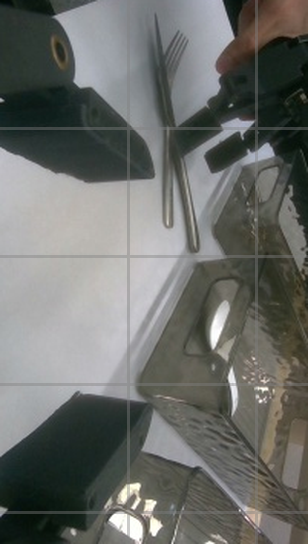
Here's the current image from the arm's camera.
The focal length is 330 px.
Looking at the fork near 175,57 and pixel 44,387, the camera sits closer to pixel 44,387.
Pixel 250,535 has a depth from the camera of 27 cm.
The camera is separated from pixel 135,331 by 27 cm.
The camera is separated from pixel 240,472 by 30 cm.
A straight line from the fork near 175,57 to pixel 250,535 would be 45 cm long.
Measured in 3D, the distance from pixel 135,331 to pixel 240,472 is 16 cm.
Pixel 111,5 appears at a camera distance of 28 cm.
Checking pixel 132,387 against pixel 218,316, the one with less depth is pixel 132,387.
